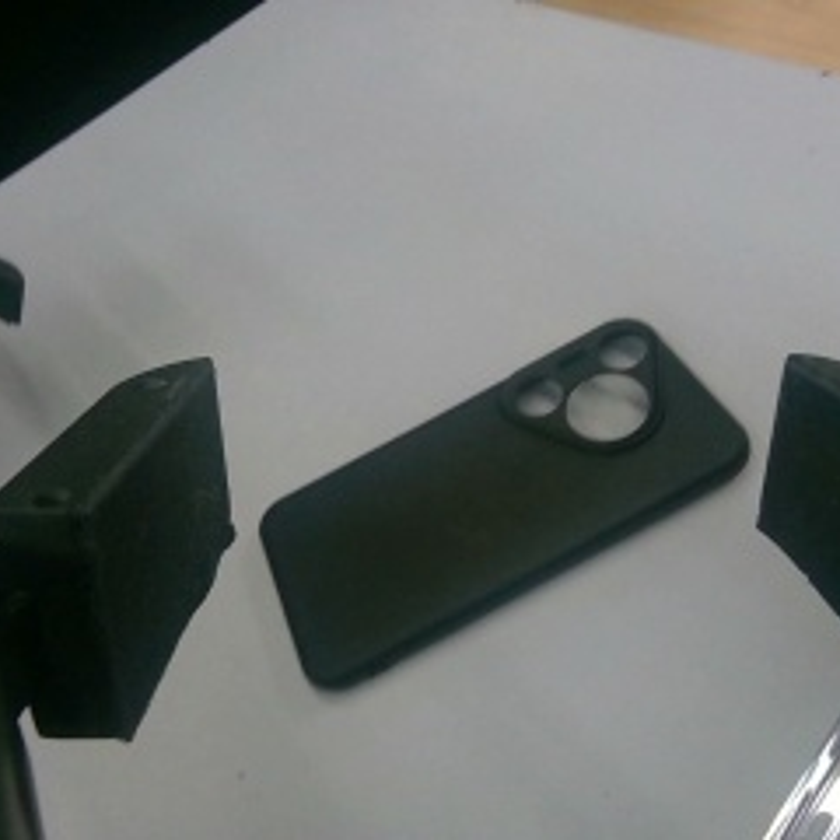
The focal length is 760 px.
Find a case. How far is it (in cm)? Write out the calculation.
Pixel: (509, 502)
Edges: (283, 611), (701, 382)
Size in the image = sqrt((701 - 283)**2 + (611 - 382)**2) = 477 px
Physical size ~ 16.3 cm
Distance from the camera = focal length * physical size / size in the image = 760 * 16.3 / 477 = 26.0 cm
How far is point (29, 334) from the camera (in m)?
0.41
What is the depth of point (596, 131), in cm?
37.7
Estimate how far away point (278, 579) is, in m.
0.27
